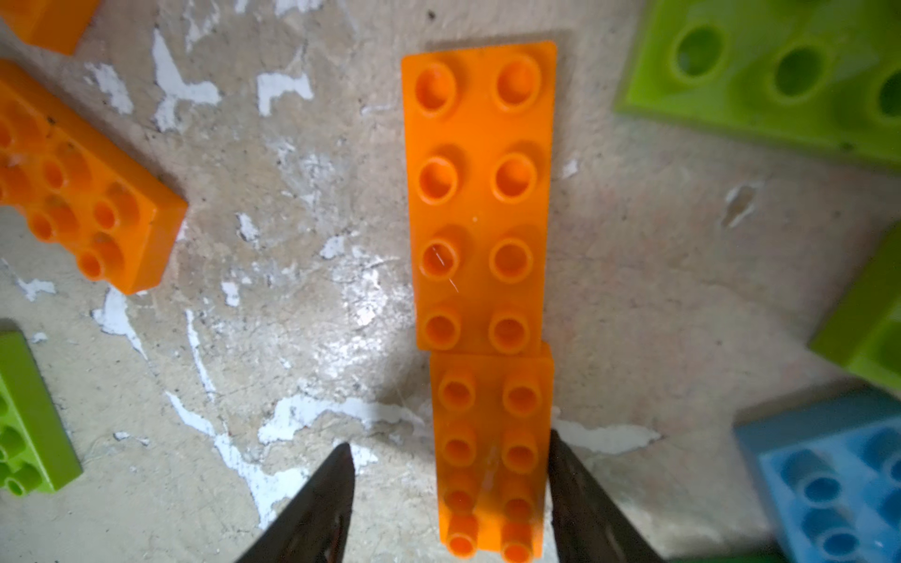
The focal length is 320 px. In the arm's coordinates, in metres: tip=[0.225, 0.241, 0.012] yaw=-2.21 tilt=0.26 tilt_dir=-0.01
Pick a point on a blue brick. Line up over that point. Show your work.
Blue brick: pixel (824, 452)
Where the gripper would land: (450, 461)
Gap right in the picture ≈ 0.090 m
Gap up in the picture ≈ 0.018 m
Picture right, in the arm's axes = (cos(yaw), sin(yaw)) = (cos(-2.21), sin(-2.21)) = (-0.597, -0.803)
Picture up, in the arm's axes = (-sin(yaw), cos(yaw)) = (0.803, -0.597)
Move = gap right × picture right + gap up × picture up = 0.090 × (-0.597, -0.803) + 0.018 × (0.803, -0.597) = (-0.039, -0.083) m
New position = tip + move = (0.225, 0.241) + (-0.039, -0.083) = (0.186, 0.158) m
Length of the move = √((-0.039)² + (-0.083)²) = 0.092 m
Lined up to begin with (within 0.02 m)? 0.092 ≥ 0.02, so no
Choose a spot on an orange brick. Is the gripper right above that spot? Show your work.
Orange brick: pixel (92, 204)
Where the gripper would land: (450, 461)
Gap right in the picture ≈ -0.098 m
Gap up in the picture ≈ 0.070 m
Picture right, in the arm's axes = (cos(yaw), sin(yaw)) = (cos(-2.21), sin(-2.21)) = (-0.597, -0.803)
Picture up, in the arm's axes = (-sin(yaw), cos(yaw)) = (0.803, -0.597)
Move = gap right × picture right + gap up × picture up = -0.098 × (-0.597, -0.803) + 0.070 × (0.803, -0.597) = (0.115, 0.037) m
New position = tip + move = (0.225, 0.241) + (0.115, 0.037) = (0.340, 0.278) m
Length of the move = √(0.115² + 0.037²) = 0.121 m
Lined up (within 0.02 m)? 0.121 ≥ 0.02, so no
